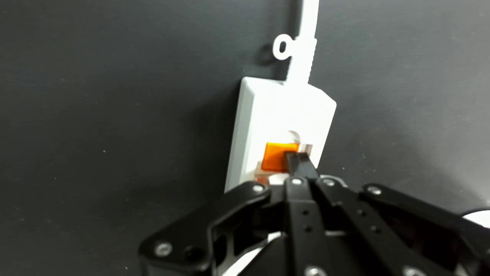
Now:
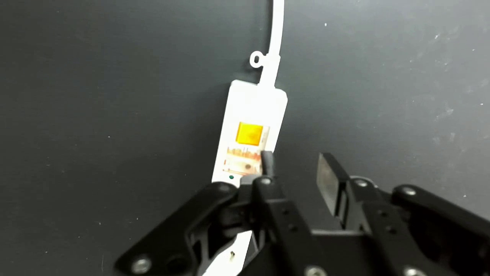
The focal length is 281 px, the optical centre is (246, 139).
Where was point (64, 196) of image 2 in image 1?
[63, 251]
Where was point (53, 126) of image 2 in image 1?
[8, 161]
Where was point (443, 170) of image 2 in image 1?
out of view
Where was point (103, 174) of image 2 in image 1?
[111, 206]
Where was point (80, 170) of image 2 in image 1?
[76, 211]
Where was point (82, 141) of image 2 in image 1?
[63, 170]
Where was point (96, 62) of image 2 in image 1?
[43, 36]
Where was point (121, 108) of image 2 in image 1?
[110, 103]
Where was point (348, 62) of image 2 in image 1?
out of view
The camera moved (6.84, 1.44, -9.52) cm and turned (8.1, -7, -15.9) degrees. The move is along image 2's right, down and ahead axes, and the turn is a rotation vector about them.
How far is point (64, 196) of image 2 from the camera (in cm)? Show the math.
Match in image 1: (63, 251)
Lens distortion: small
Corrected for the turn = (63, 251) rotated by (-8.1, 7, 15.9) degrees = (72, 239)
Shift in y = 239 − 196 = 43 px
Pixels from centre = 239 − 139 = 100 px
Depth = (focal length × move down − pixels from centre × move ahead) ÷ shift = (281 × 1.44 − 100 × (-9.52)) ÷ 43 = (404.64 − (-952)) ÷ 43 = 1356.64 ÷ 43 = 31.5 cm
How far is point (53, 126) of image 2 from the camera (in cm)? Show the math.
Match in image 1: (8, 161)
Lens distortion: small
Corrected for the turn = (8, 161) rotated by (-8.1, 7, 15.9) degrees = (58, 141)
Shift in y = 141 − 126 = 15 px
Pixels from centre = 141 − 139 = 2 px
Depth = (focal length × move down − pixels from centre × move ahead) ÷ shift = (281 × 1.44 − 2 × (-9.52)) ÷ 15 = (404.64 − (-19.04)) ÷ 15 = 423.68 ÷ 15 = 28.2 cm
